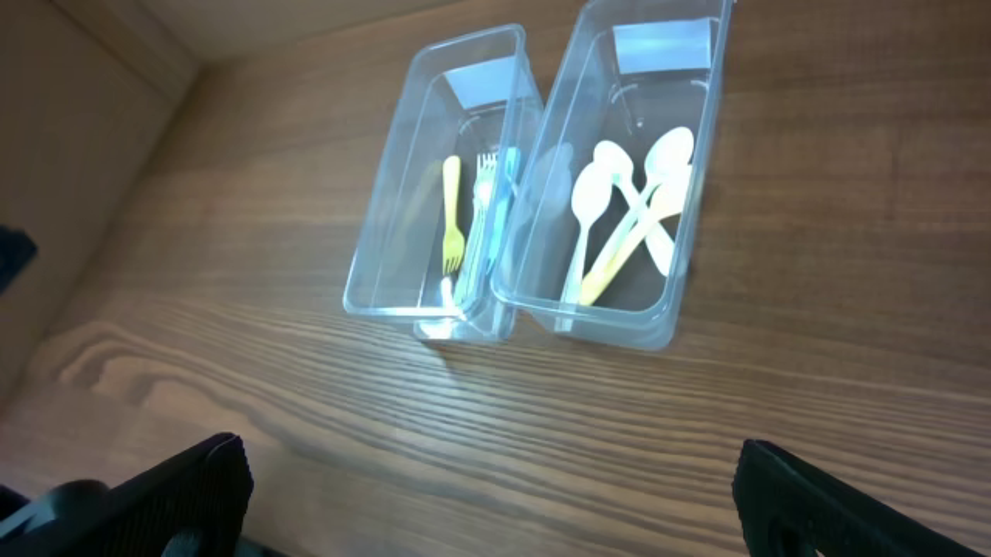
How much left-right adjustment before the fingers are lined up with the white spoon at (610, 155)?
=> right by 11.3 cm
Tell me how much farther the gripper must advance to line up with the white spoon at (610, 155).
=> ~42.1 cm
